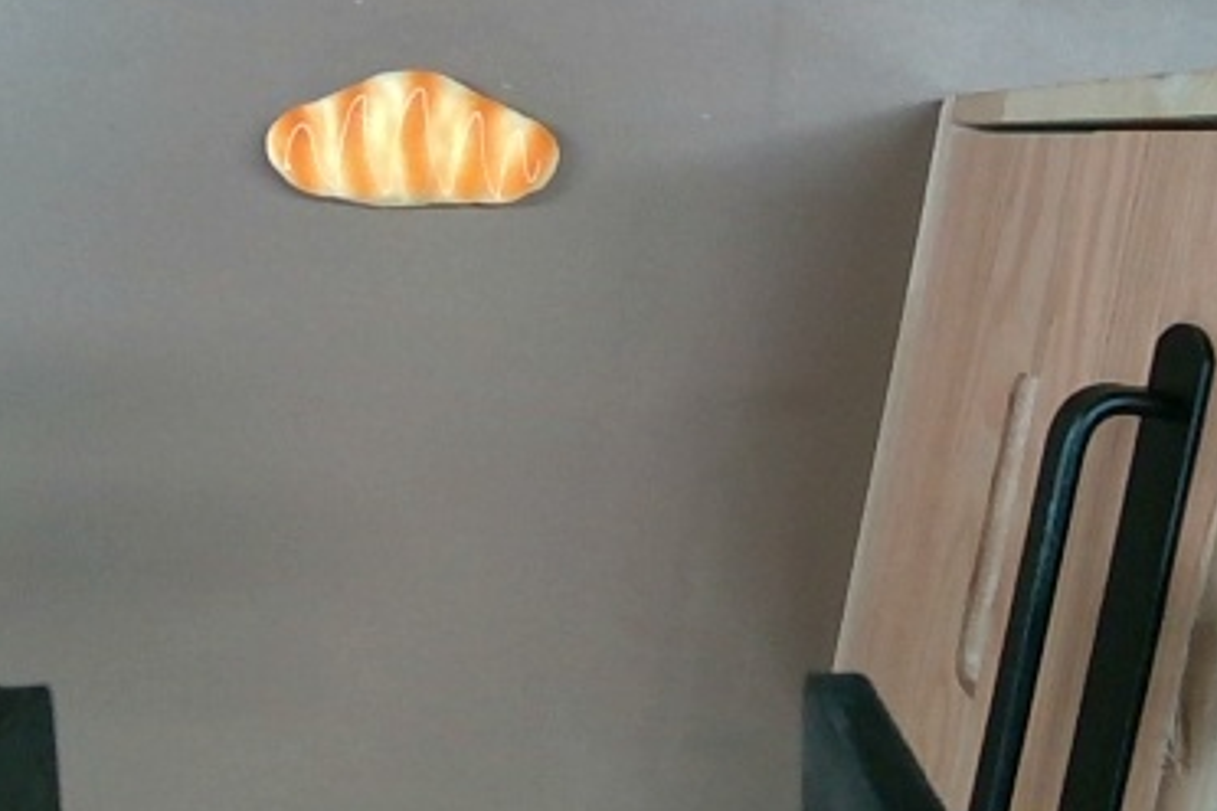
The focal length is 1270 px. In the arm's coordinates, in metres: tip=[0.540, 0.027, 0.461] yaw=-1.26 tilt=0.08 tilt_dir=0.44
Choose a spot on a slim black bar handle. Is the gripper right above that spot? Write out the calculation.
Slim black bar handle: pixel (1136, 560)
Spot straight below the gripper: (497, 261)
Offset right in the picture: about 0.189 m
Offset up in the picture: about -0.061 m
Picture right, in the arm's axes = (cos(yaw), sin(yaw)) = (cos(-1.26), sin(-1.26)) = (0.306, -0.952)
Picture up, in the arm's axes = (-sin(yaw), cos(yaw)) = (0.952, 0.306)
Move = offset right * picture right + offset up * picture up = 0.189 * (0.306, -0.952) + (-0.061) * (0.952, 0.306) = (0.000, -0.199) m
Goal = tip + move = (0.540, 0.027) + (0.000, -0.199) = (0.540, -0.172) m
Distance to move = sqrt(0.000^2 + (-0.199)^2) = 0.199 m
Lined up (within 0.02 m)? 0.199 >= 0.02, so no
